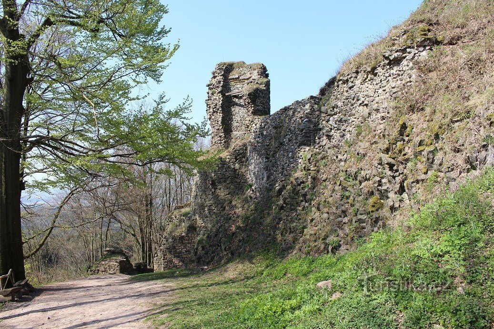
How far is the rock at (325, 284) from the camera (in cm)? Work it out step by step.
Edge pixels: (316, 285), (332, 283)
Real size ≈ 26.0 cm
Apparent size = sqrt((332 - 316)^2 + (285 - 283)^2) = 16 px
Focal length ≈ 360 px
Depth = focal length * real size / apparent size = 360 * 26.0 / 16 = 585.0 cm
